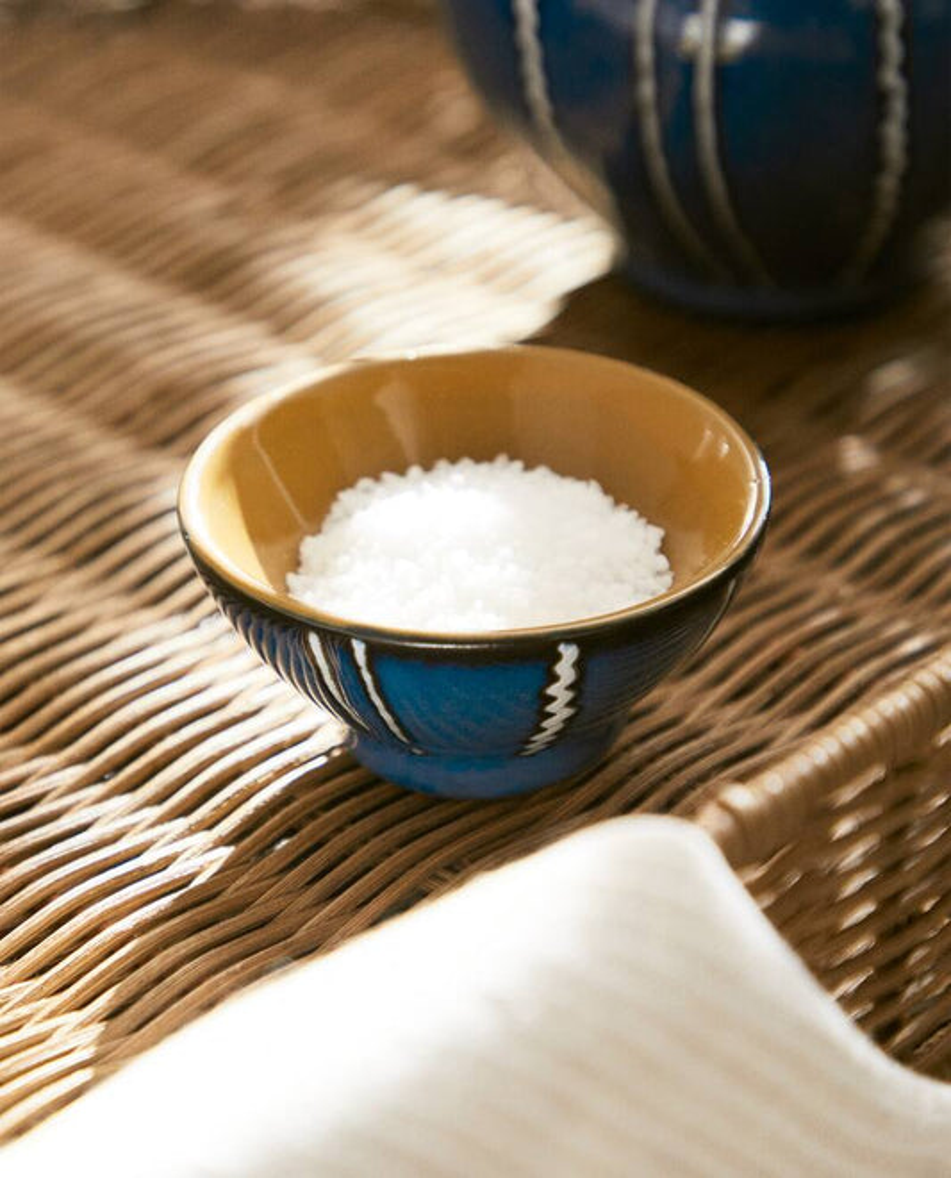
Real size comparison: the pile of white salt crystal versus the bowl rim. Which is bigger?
The bowl rim.
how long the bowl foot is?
1.5 inches.
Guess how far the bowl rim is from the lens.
13.3 inches.
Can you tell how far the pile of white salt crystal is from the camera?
14.7 inches.
